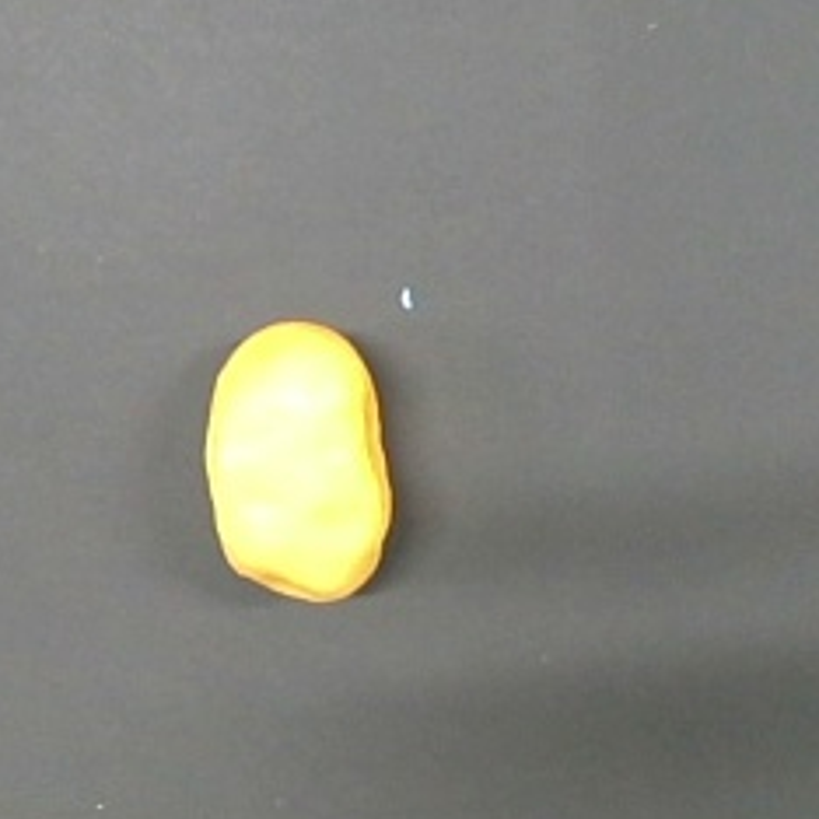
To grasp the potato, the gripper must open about 0.060 m.
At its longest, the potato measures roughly 0.093 m.
